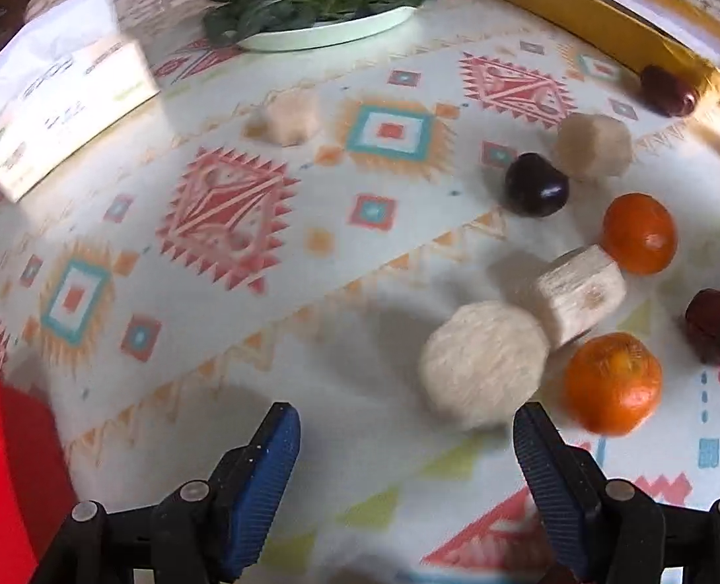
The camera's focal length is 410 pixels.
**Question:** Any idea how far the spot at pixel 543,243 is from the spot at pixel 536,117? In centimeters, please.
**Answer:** 9.4 cm

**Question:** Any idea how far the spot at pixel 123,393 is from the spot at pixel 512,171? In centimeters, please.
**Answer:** 18.3 cm

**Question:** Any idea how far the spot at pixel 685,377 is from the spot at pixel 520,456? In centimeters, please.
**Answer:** 8.4 cm

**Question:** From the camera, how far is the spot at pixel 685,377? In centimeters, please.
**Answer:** 11.9 cm

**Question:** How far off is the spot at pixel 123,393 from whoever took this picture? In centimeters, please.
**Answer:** 14.1 cm

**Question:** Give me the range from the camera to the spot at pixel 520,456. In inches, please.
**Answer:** 4.0 in

